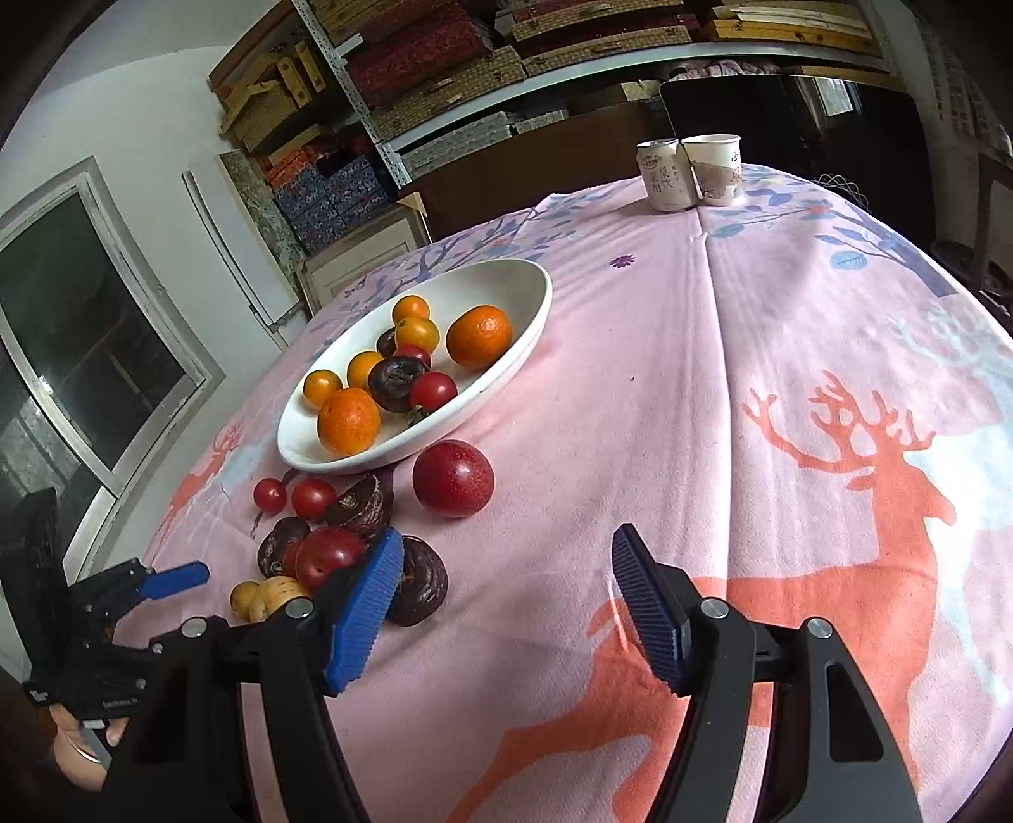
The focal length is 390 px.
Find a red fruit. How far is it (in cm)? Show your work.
Position in the image: (451, 475)
Opposite edges: (413, 478), (494, 478)
Span in pixels = 494 - 413 = 81 px
Physical span: about 3.9 cm
Distance from the camera = focal length * physical span / span in pixels = 390 * 3.9 / 81 = 18.8 cm
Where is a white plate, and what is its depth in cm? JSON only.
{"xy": [518, 287], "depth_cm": 31.3}
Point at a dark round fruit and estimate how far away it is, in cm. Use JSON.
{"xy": [392, 378], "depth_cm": 25.5}
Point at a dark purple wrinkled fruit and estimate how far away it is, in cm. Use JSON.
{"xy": [423, 584], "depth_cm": 15.2}
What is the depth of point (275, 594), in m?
0.16
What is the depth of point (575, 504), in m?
0.17
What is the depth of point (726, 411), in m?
0.17
